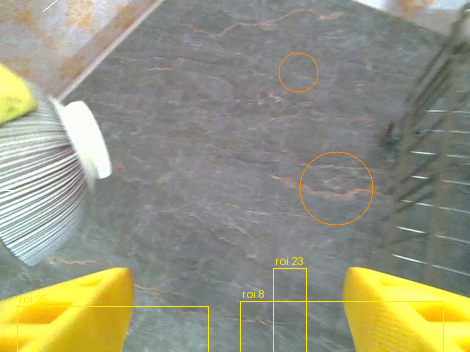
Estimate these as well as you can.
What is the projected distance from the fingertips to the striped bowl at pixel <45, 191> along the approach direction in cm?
~4.5 cm
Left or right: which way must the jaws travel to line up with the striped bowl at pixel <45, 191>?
Left
